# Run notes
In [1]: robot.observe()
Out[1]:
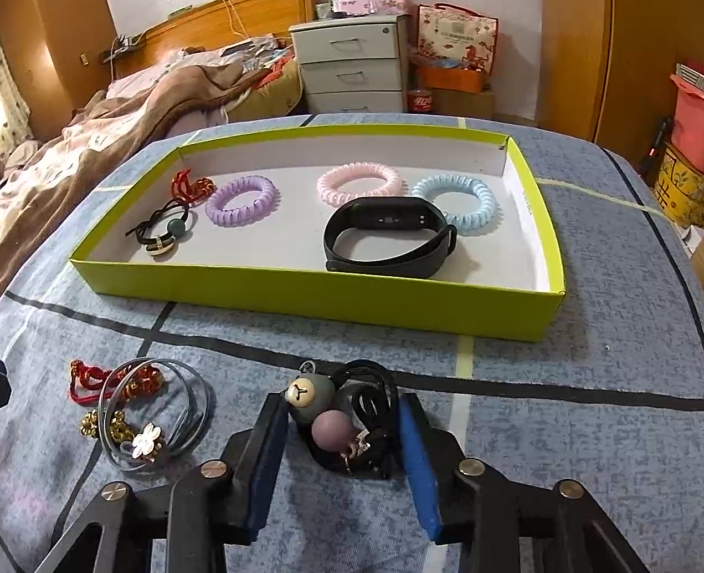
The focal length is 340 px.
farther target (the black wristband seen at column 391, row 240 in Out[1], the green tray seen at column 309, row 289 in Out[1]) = the black wristband
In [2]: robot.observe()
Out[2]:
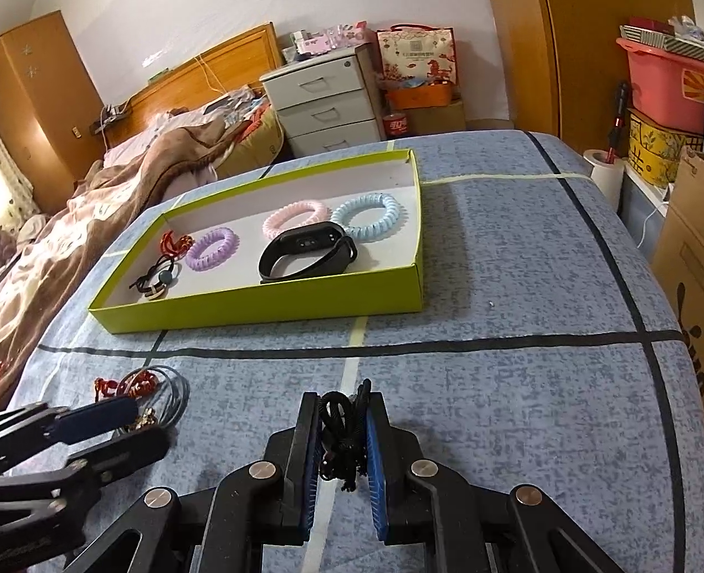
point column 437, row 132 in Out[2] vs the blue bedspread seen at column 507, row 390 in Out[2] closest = the blue bedspread seen at column 507, row 390 in Out[2]
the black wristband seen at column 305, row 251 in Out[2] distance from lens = 0.242 m
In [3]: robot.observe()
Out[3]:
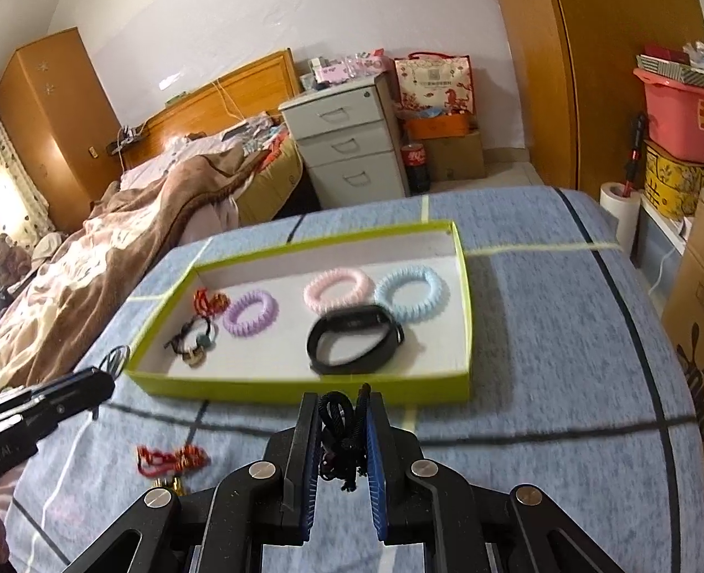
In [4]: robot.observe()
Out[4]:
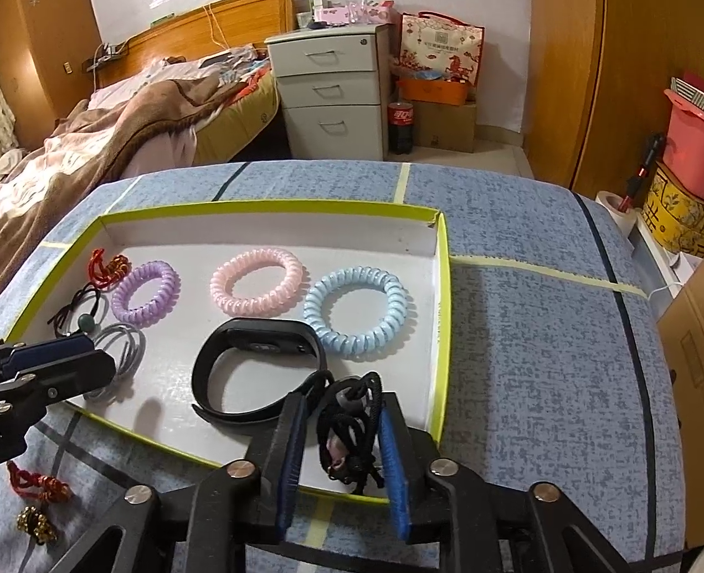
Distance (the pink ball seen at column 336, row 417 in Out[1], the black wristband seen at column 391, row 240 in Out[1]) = 0.105 m
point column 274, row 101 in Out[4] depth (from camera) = 1.139 m
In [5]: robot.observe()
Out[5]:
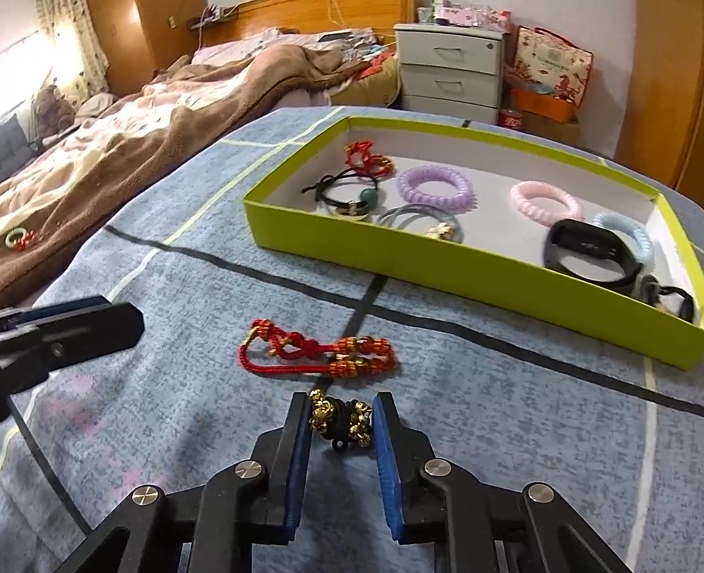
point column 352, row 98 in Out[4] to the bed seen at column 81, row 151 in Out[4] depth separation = 0.312 m
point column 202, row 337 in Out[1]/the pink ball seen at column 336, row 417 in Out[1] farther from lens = point column 202, row 337 in Out[1]
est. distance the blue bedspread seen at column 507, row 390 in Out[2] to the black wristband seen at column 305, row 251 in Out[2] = 0.164 m
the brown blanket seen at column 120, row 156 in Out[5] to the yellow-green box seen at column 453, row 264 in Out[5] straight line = 0.706 m
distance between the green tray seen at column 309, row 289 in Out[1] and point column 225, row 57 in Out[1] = 1.572 m
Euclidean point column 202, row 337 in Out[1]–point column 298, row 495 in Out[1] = 0.089 m
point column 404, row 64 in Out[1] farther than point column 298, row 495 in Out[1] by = 1.025 m
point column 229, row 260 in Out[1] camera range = 0.188 m
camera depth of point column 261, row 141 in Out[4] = 1.323 m
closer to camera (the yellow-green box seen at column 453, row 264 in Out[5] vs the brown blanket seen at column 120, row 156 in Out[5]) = the yellow-green box
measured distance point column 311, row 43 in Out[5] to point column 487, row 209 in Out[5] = 1.496 m
